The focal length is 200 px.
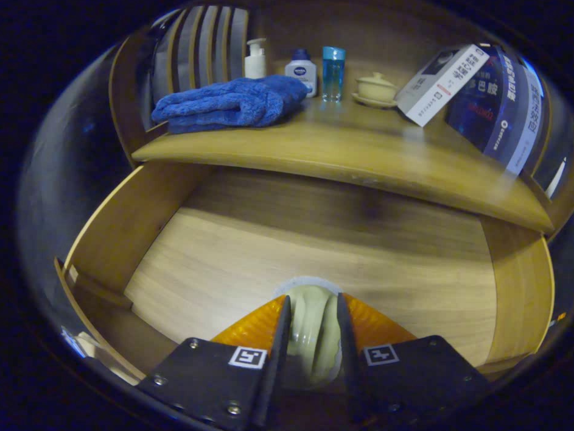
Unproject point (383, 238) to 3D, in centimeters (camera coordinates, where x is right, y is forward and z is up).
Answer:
(11.9, 22.5, -3.2)

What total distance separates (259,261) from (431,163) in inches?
8.43

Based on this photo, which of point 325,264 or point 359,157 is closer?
point 359,157

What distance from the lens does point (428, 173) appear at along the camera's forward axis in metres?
0.125

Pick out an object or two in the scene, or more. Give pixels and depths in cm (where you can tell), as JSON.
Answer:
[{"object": "drawer floor", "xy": [310, 252], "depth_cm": 22.4}, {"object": "countertop", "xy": [346, 154], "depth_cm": 14.3}, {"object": "white box", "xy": [441, 84]}, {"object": "wooden drawer", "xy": [121, 221]}, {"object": "blue clear bottle", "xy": [333, 72]}, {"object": "blue cap", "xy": [300, 54]}]

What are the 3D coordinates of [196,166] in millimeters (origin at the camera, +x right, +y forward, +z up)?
(-154, 302, 93)

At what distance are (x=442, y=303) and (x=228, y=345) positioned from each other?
0.725 ft

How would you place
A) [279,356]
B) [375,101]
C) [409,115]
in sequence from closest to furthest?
1. [279,356]
2. [409,115]
3. [375,101]

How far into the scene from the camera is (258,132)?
0.184 m

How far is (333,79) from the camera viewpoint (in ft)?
0.885

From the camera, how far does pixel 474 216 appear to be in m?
0.229

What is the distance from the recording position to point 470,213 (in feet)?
0.767

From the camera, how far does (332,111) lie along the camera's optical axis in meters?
0.243

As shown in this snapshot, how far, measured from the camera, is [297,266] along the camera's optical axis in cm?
21.3

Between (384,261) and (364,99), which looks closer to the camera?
(384,261)

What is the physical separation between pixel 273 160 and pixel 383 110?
27.1 cm

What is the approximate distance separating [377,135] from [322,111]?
0.357ft

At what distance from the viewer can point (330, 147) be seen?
153mm
